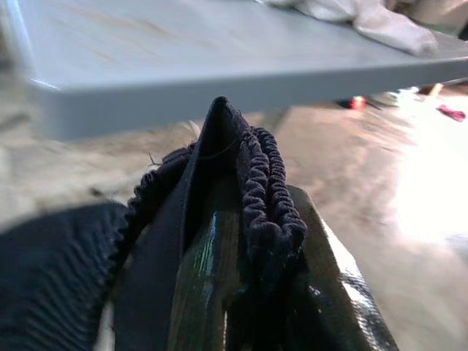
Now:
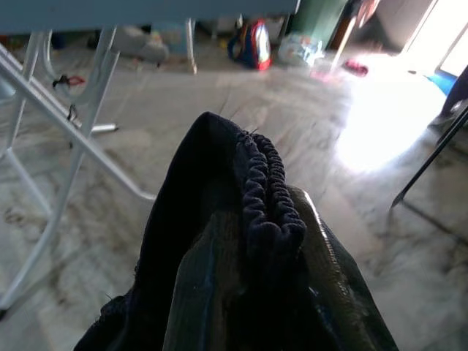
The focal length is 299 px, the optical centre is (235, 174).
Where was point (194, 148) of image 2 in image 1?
moved
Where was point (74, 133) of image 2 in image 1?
hidden
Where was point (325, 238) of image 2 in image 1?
on the gripper
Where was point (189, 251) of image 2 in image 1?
on the gripper
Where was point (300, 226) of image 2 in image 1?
on the gripper
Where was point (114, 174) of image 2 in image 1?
hidden
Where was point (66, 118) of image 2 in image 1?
hidden
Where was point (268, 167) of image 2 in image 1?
on the gripper
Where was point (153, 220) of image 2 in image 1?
on the gripper
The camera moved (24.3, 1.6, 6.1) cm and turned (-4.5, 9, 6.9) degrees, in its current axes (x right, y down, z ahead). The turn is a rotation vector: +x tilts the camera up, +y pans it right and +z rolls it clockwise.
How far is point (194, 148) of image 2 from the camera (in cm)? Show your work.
Same point in image 1: it moved, so can't triangulate
Estimated depth: about 12.0 cm
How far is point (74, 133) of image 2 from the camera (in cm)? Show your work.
Same point in image 1: hidden, so can't triangulate
Estimated depth: about 61.1 cm
